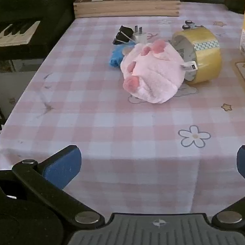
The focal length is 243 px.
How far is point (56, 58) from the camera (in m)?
0.449
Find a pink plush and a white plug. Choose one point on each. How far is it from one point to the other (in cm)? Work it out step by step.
Pink plush: pixel (155, 74), depth ≈ 30.9 cm
White plug: pixel (139, 33), depth ≈ 46.9 cm
Offset in the image plane ≈ 9.6 cm
Depth offset = 46.9 - 30.9 = 16.0 cm
Straight-line distance = √(offset in the image plane² + depth offset²) = √(9.6² + 16.0²) = 18.7 cm
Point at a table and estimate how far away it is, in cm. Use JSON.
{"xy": [109, 134], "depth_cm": 30.0}
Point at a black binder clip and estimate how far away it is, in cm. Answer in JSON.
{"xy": [121, 34], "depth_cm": 46.1}
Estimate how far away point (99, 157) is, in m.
0.271
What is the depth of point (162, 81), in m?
0.310
